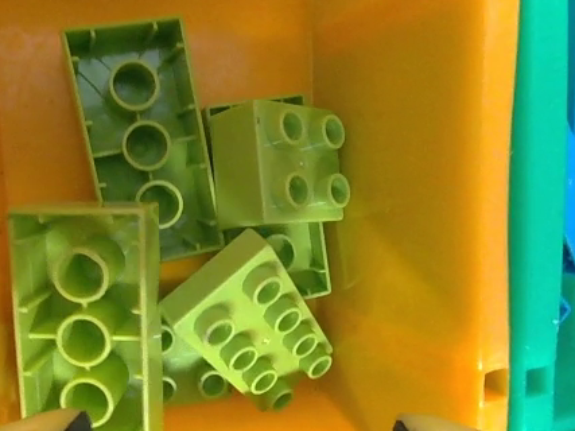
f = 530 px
So how far away from us is point 41,156 in this picture, in cm? Round it. Just the number.
15

So how far away from us is the green container located at 535,186 in this picture, in cm? Round it. Just the number.
12

So how far away from us is point 121,41 in this picture, in cm? Round it. Just the number.
14

So how far away from us is point 543,392 in this picture, in cm? Round it. Just the number.
12

So how far away from us is point 26,39 in this picture, in cm? Round it. Just the number.
14

So how far away from us is point 418,88 in this picture, in cm? Round it. Just the number.
13

Please verify whether the lens is less than 9 cm from point 185,138. Yes or no?
no

